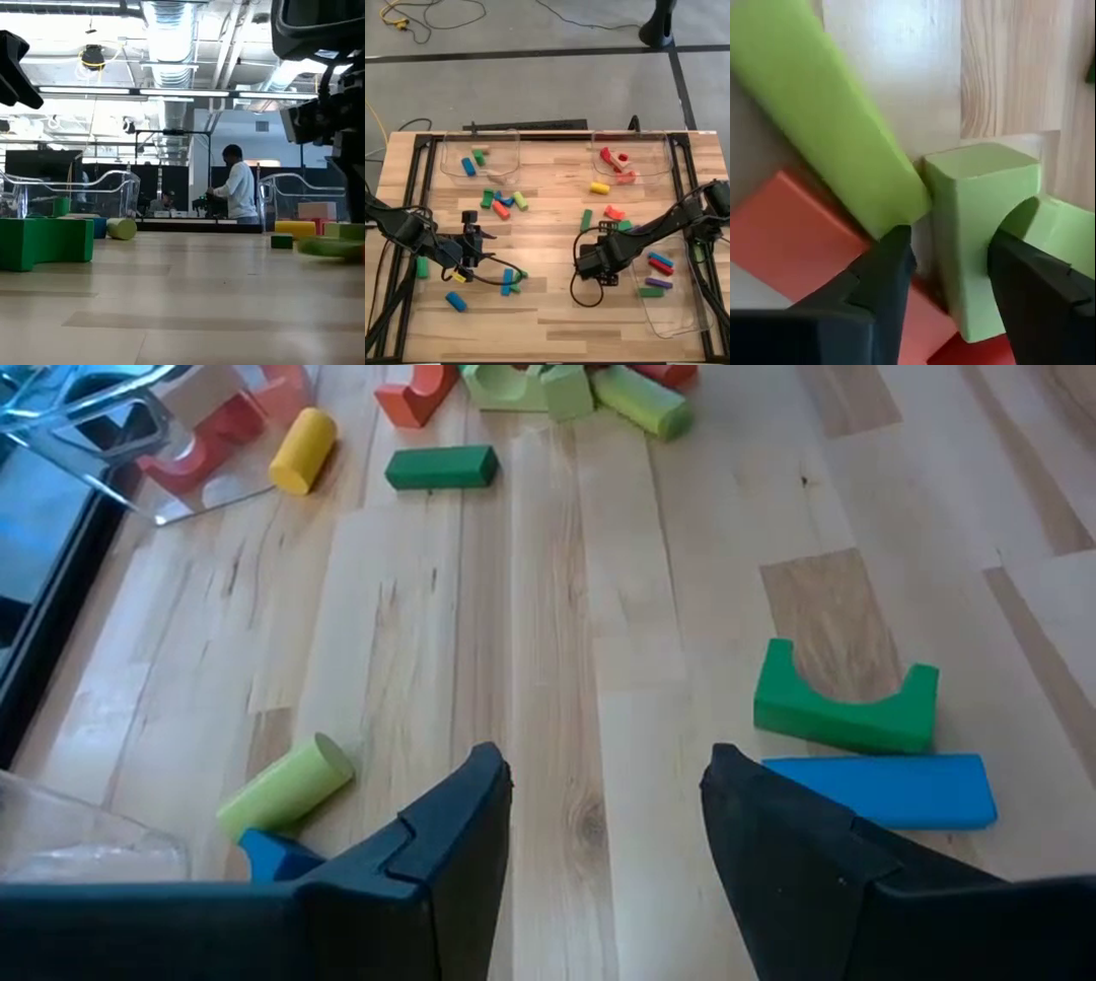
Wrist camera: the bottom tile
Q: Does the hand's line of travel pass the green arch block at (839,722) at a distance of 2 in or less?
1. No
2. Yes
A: 1
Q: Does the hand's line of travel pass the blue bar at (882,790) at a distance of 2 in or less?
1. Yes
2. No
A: 2
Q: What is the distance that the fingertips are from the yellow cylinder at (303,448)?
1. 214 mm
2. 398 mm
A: 2
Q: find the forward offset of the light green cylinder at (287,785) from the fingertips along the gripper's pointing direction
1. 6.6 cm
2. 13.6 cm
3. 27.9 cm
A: 2
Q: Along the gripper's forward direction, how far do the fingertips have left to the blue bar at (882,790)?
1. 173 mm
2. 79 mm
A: 2
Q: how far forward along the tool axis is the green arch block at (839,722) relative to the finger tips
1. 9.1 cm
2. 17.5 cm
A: 1
